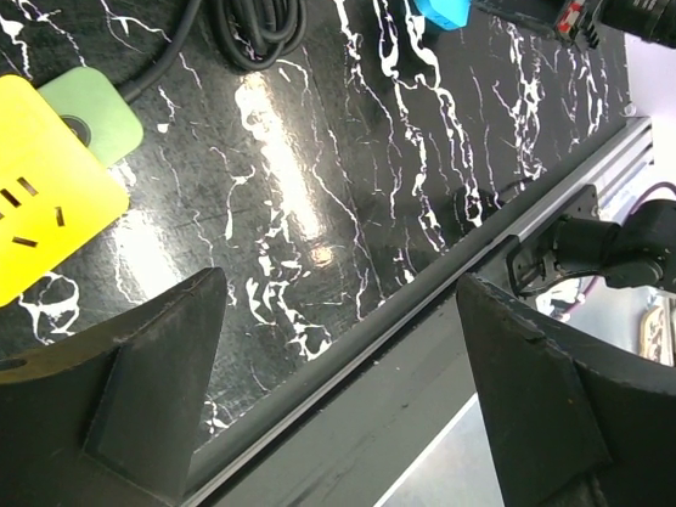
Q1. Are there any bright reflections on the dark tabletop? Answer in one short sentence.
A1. Yes, bright patches of light are reflected on its glossy surface.

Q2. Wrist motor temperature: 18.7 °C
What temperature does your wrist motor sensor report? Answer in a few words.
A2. 18.7 °C

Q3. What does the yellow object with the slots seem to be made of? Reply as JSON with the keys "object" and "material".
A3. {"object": "yellow object with slots", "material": "plastic"}

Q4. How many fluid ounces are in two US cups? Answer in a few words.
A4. 16 fluid ounces

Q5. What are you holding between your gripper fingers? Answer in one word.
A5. Nothing

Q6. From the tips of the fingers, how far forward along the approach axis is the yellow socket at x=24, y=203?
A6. 2.5 cm

